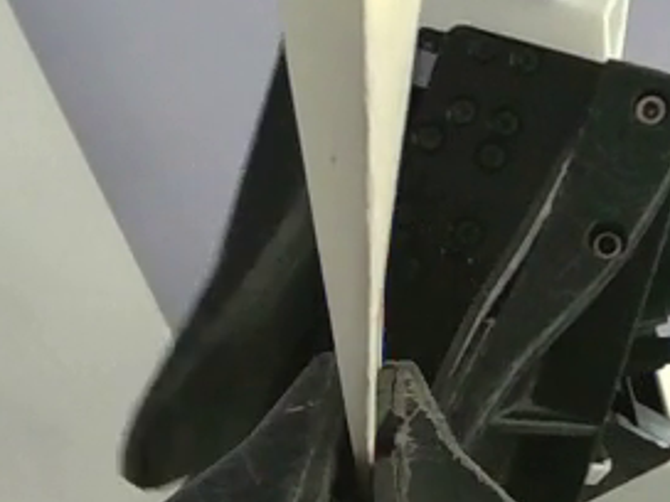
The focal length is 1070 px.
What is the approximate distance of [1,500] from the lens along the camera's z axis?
613 mm

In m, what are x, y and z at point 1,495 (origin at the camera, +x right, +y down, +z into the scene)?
(-0.188, 0.139, 0.614)

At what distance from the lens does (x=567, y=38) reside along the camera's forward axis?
0.807ft

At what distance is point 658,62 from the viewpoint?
0.816 meters

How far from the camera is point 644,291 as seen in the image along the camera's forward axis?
23.0 cm

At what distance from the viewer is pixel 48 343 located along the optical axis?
70.6 cm

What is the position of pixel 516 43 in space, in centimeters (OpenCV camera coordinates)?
(4.0, -4.5, 23.1)

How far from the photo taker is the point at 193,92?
855 mm

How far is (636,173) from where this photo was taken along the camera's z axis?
0.716ft

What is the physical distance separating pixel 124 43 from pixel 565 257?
0.695m

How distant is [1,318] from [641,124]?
0.530 meters

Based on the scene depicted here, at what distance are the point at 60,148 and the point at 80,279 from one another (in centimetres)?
10.2

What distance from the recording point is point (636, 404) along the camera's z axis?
0.367 meters

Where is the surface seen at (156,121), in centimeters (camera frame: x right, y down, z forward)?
(-14.1, -10.3, 86.7)

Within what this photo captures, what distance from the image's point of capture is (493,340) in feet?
0.661

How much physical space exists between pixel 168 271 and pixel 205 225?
53 mm
